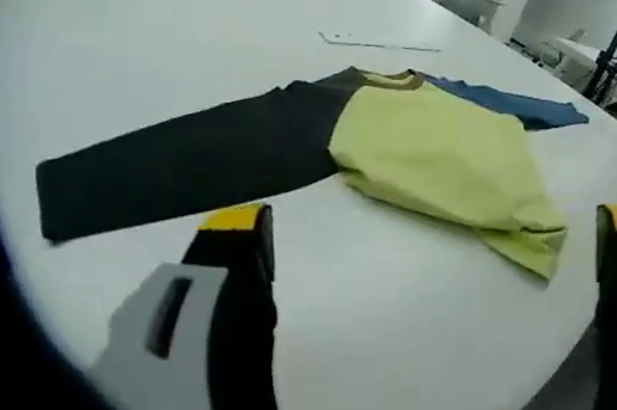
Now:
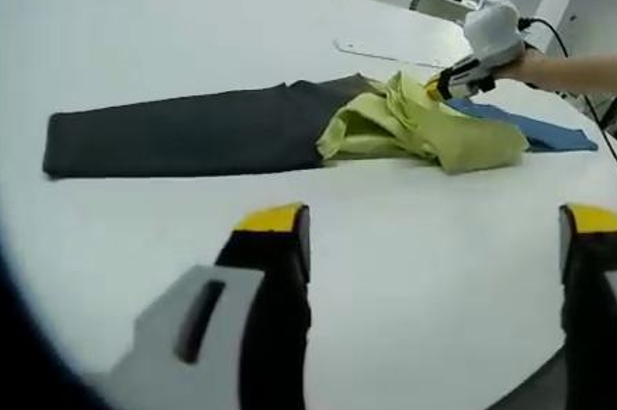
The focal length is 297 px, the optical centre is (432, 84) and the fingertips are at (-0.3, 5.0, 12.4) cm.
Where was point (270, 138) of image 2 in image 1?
[274, 152]
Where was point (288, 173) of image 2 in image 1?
[299, 189]
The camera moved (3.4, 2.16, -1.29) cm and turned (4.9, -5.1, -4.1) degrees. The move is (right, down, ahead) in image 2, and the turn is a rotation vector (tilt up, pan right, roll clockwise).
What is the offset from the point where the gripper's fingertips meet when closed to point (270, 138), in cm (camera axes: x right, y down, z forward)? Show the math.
Match in image 1: (274, 152)
Lens distortion: too large to triangulate
Depth by eye ≈ 26.5 cm
Right of the camera ≈ -16.4 cm
Down from the camera ≈ 5.4 cm
From the fingertips = (right, down, depth) - fingertips = (-16.4, 5.4, 26.5) - (-0.3, 5.0, 12.4) = (-16.1, 0.4, 14.1) cm
Between the fingers? no
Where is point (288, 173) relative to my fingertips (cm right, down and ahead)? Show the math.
Match in image 1: (299, 189)
Lens distortion: large, but it mostly cancels out here
Without the rotation = (299, 189) rotated by (-4.9, 5.1, 4.1) degrees = (318, 205)
Parallax in y = 205 - 173 = 32 px
Pixels from centre = 205 - 84 = 121 px
Depth = (focal length × move down - pixels from centre × move ahead) / parallax = (297 × 2.16 - 121 × (-1.29)) / 32 = (641.52 - (-156.09)) / 32 = 797.61 / 32 = 24.9 cm
Right of the camera ≈ -13.6 cm
Down from the camera ≈ 8.4 cm
From the fingertips = (right, down, depth) - fingertips = (-13.6, 8.4, 24.9) - (-0.3, 5.0, 12.4) = (-13.3, 3.4, 12.5) cm
Between the fingers? no
